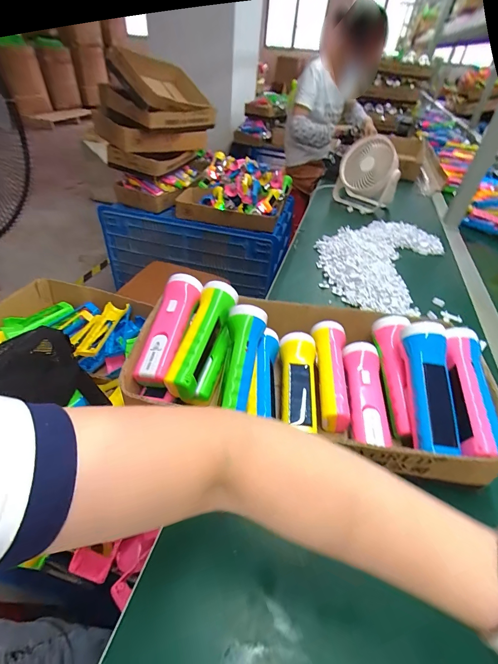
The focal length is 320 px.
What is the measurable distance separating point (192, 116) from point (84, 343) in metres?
0.862

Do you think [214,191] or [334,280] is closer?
[334,280]

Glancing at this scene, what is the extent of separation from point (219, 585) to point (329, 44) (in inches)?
59.99

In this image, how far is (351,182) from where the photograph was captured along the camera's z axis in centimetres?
91.8

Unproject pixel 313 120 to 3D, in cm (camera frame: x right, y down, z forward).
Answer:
(26.6, -87.6, 132.3)

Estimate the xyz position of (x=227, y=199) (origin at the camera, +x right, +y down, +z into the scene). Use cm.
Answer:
(-8.2, -50.1, 121.2)

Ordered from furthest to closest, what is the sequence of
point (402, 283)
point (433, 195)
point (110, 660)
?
point (433, 195) > point (402, 283) > point (110, 660)

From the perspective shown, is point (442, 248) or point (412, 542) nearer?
point (412, 542)

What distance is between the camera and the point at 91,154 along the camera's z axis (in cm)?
216.0

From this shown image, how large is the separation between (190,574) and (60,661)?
0.655ft

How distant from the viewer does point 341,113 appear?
1.416 m

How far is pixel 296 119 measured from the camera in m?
1.256

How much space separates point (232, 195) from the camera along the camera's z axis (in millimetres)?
1207

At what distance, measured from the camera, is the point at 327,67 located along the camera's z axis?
1200mm

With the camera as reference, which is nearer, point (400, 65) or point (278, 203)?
point (278, 203)

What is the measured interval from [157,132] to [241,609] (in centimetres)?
127.6

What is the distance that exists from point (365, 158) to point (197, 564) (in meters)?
0.981

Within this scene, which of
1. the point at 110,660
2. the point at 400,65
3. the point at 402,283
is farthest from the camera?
the point at 400,65

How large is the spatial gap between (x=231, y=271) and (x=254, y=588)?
3.985 feet

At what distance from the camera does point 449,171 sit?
114.1 centimetres

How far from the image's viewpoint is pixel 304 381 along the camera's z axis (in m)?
0.420

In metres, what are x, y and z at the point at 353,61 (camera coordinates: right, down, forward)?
(0.403, -1.048, 1.236)

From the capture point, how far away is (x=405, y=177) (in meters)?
1.134
